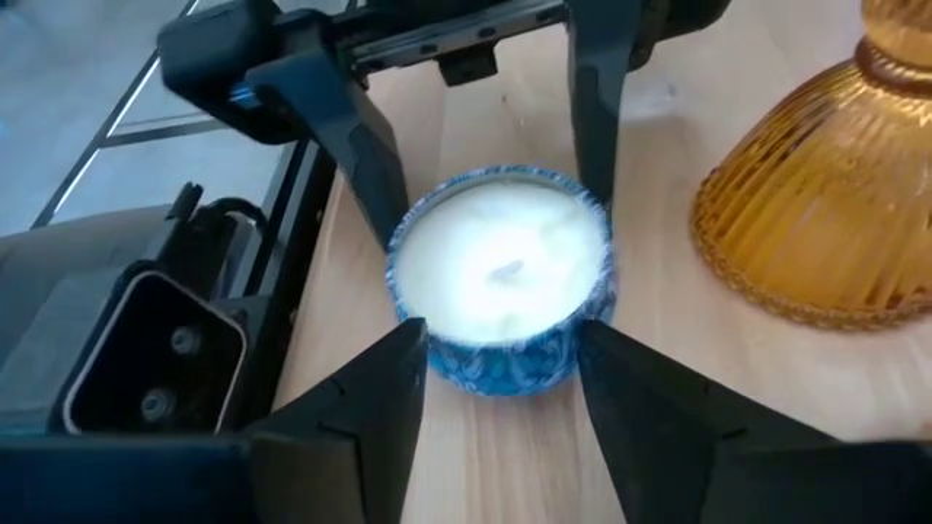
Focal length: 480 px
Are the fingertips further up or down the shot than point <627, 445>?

Up

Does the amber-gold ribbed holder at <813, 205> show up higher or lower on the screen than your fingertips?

Higher

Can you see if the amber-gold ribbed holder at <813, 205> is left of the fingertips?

No

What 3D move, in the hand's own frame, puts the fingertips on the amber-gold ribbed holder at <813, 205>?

Right 7.3 cm, then up 2.8 cm, then forward 1.6 cm

